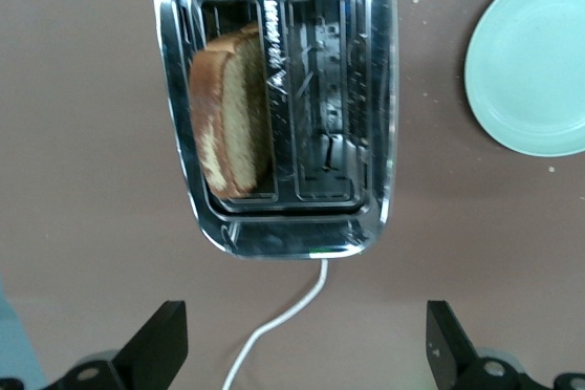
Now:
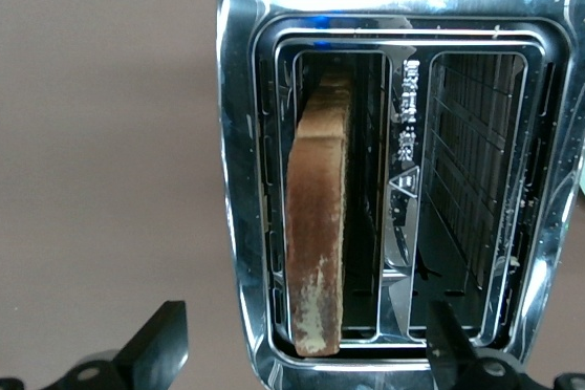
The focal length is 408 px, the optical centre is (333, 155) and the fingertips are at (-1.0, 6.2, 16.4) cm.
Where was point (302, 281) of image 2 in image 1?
[201, 131]
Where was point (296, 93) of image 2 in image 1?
[204, 28]
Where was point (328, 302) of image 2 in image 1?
[219, 146]
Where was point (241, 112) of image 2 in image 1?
[171, 40]
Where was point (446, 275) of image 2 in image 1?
[340, 169]
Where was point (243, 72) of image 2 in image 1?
[170, 14]
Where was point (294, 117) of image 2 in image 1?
[203, 43]
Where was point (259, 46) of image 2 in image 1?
out of view
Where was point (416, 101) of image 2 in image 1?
[278, 28]
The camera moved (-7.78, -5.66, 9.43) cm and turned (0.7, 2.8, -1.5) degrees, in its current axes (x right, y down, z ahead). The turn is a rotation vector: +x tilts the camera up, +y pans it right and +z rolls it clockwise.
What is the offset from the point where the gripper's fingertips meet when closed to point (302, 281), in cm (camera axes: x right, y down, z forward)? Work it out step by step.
Match in image 1: (201, 131)
Lens distortion: small
Without the rotation = (201, 131) rotated by (-0.7, -2.8, 1.5) degrees = (179, 132)
Parallax in y = 132 - 281 = -149 px
Pixels from centre = 132 - 155 = -23 px
Depth = (focal length · move down - pixels from centre · move ahead) / parallax = (408 · (-5.66) - (-23) · 9.43) / (-149) = (-2309.28 - (-216.89)) / (-149) = -2092.39 / (-149) = 14.0 cm
Right of the camera = (x - centre x) · depth / focal length = (302 - 333) · 14.0 / 408 = -1.1 cm
Down from the camera = (y - centre y) · depth / focal length = (281 - 155) · 14.0 / 408 = 4.3 cm
From the fingertips = (right, down, depth) - fingertips = (-1.1, 4.3, 14.0) - (-1.0, 6.2, 16.4) = (-0.1, -1.9, -2.4) cm
Is that point where the fingertips would close? no
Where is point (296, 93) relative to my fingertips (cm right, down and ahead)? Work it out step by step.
Match in image 1: (204, 28)
Lens distortion: small
Without the rotation = (204, 28) rotated by (-0.7, -2.8, 1.5) degrees = (186, 28)
Parallax in x = 186 - 296 = -110 px
Pixels from centre = 186 - 333 = -147 px
Depth = (focal length · move right - pixels from centre · move ahead) / parallax = (408 · (-7.78) - (-147) · 9.43) / (-110) = (-3174.24 - (-1386.21)) / (-110) = -1788.03 / (-110) = 16.3 cm
Right of the camera = (x - centre x) · depth / focal length = (296 - 333) · 16.3 / 408 = -1.5 cm
Down from the camera = (y - centre y) · depth / focal length = (93 - 155) · 16.3 / 408 = -2.5 cm
From the fingertips = (right, down, depth) - fingertips = (-1.5, -2.5, 16.3) - (-1.0, 6.2, 16.4) = (-0.5, -8.7, -0.1) cm
Is that point where the fingertips would close? no
